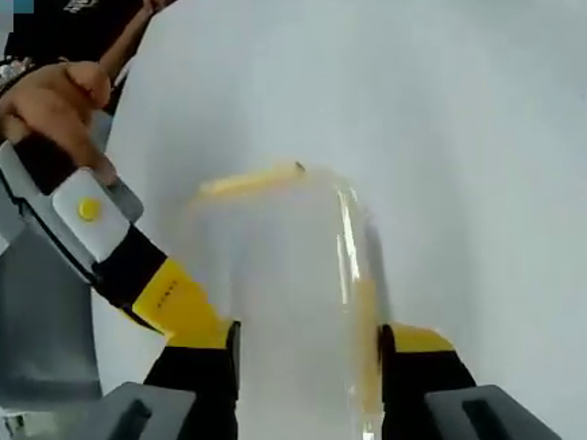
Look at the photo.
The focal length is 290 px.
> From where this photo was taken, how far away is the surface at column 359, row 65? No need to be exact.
0.23 m
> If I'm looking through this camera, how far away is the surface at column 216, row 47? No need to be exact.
0.31 m
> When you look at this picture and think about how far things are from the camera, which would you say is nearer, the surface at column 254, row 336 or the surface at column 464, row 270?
The surface at column 464, row 270
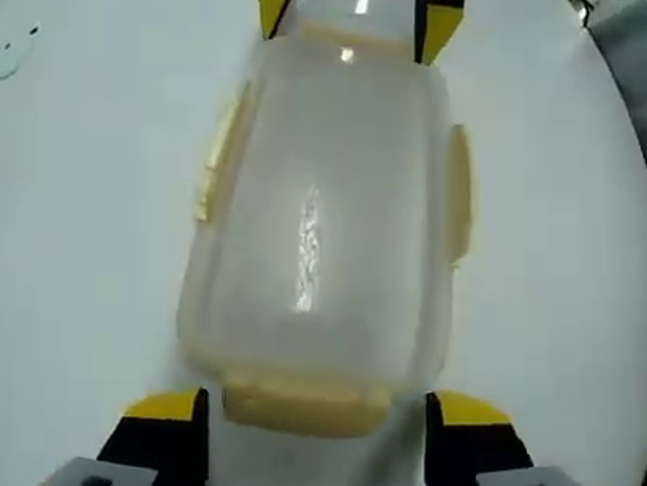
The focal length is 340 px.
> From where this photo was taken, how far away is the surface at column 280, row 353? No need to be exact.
0.12 m
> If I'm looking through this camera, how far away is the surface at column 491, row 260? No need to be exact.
0.15 m
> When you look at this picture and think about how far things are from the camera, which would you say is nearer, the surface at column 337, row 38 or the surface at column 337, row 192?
The surface at column 337, row 192
